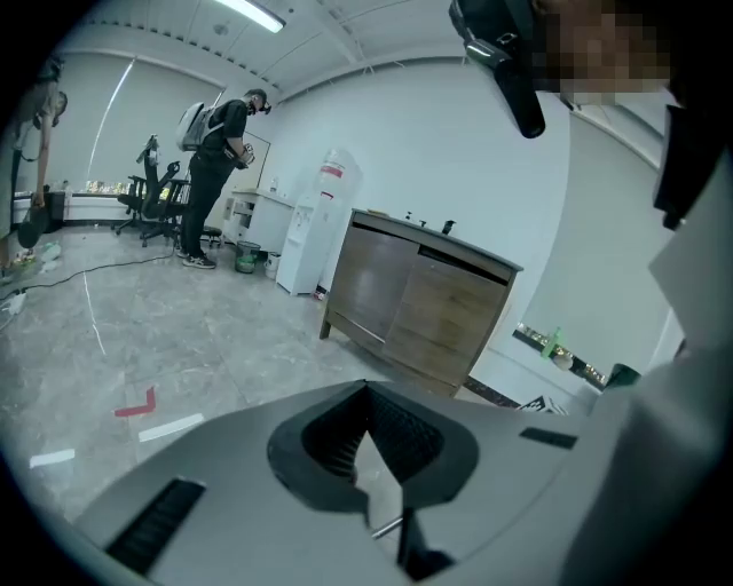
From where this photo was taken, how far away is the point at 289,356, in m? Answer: Approx. 0.786 m.
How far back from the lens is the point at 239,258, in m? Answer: Approx. 1.469 m.
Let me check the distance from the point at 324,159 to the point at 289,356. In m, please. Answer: Approx. 1.547 m.
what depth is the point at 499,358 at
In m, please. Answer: Approx. 0.916 m.
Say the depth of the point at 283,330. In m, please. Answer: Approx. 0.958 m.
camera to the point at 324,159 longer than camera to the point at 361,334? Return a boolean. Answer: True
